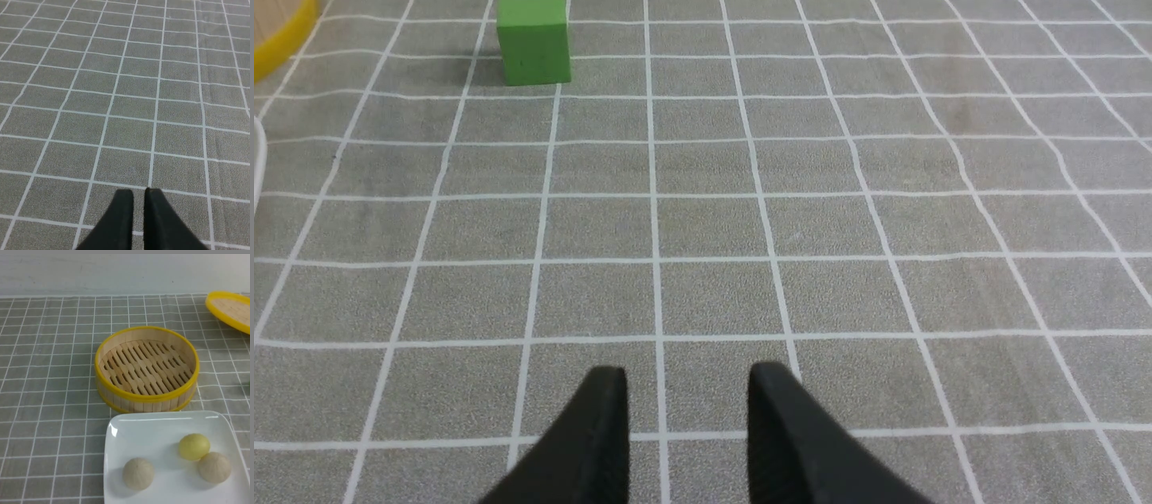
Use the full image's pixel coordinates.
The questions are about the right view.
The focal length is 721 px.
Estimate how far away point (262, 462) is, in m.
0.225
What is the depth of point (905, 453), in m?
0.230
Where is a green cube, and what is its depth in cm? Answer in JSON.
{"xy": [533, 39], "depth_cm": 37.3}
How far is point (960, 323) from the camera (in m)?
0.271
